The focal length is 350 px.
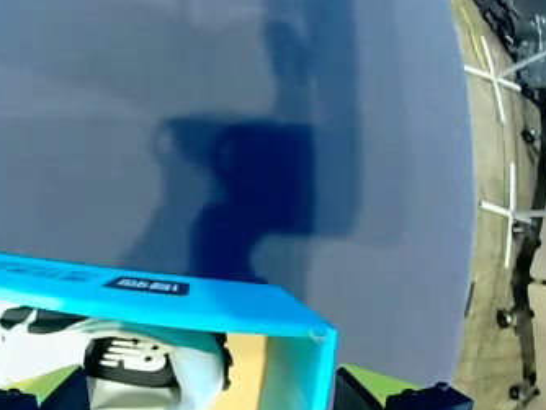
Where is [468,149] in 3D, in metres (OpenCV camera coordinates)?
(0.242, -0.072, 0.373)

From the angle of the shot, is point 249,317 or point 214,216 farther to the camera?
point 214,216

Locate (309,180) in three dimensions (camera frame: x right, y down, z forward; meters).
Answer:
(0.035, -0.023, 0.327)

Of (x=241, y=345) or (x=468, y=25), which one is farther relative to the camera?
(x=468, y=25)

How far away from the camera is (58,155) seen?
283mm

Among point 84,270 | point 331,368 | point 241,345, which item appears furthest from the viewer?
point 241,345

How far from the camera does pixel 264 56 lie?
331 mm

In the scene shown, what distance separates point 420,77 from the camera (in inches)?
14.48

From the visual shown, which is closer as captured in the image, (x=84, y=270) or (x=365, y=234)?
(x=84, y=270)

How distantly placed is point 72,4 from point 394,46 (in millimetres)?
373

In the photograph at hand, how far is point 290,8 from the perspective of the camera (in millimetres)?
343

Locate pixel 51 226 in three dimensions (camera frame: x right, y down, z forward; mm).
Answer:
(-206, 16, 276)

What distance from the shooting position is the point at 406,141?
0.353 m

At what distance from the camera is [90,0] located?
0.990 feet

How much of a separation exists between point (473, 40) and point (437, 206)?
61.65 inches

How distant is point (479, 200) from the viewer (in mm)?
1286

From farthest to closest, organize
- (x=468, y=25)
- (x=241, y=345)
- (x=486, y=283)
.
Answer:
(x=468, y=25), (x=486, y=283), (x=241, y=345)

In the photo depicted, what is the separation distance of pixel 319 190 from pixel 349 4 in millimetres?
236

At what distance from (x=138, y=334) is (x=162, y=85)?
0.229 meters

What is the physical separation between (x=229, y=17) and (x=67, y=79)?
18.0cm

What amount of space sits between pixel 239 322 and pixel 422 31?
415 mm

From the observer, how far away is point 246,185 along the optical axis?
31.5 centimetres

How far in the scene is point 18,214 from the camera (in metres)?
0.269
